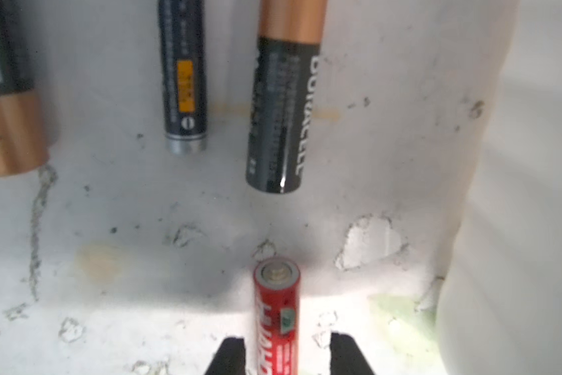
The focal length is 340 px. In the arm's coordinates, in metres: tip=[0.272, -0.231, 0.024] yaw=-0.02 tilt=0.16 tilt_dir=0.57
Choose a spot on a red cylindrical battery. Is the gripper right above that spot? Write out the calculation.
Red cylindrical battery: at (275, 273)
Going straight down, the gripper lands at: (288, 337)
Offset right in the picture ≈ -0.002 m
Offset up in the picture ≈ 0.017 m
Picture right, in the arm's axes = (cos(yaw), sin(yaw)) = (cos(-0.02), sin(-0.02)) = (1.000, -0.020)
Picture up, in the arm's axes = (-sin(yaw), cos(yaw)) = (0.020, 1.000)
Move = offset right · picture right + offset up · picture up = -0.002 · (1.000, -0.020) + 0.017 · (0.020, 1.000) = (-0.002, 0.017) m
Goal = tip + move = (0.272, -0.231) + (-0.002, 0.017) = (0.270, -0.214) m
Length of the move = √((-0.002)² + 0.017²) = 0.017 m
Lined up (within 0.02 m)? 0.017 < 0.02, so yes
